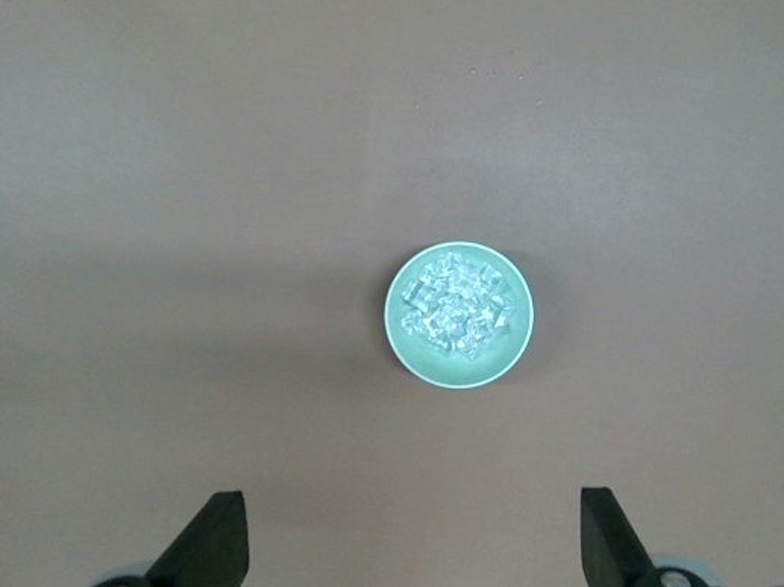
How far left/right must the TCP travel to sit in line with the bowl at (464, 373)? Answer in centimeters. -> Roughly 2.6 cm to the right for the bowl at (464, 373).
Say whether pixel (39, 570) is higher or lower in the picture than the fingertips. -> In the picture, pixel (39, 570) appears lower than the fingertips.
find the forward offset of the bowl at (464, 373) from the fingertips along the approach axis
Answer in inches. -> Something like 15.7 in.
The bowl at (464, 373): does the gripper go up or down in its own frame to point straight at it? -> In the tool frame, pointing straight at the bowl at (464, 373) requires the gripper to move down.
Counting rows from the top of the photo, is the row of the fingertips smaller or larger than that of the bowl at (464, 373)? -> The row number is larger for the fingertips.
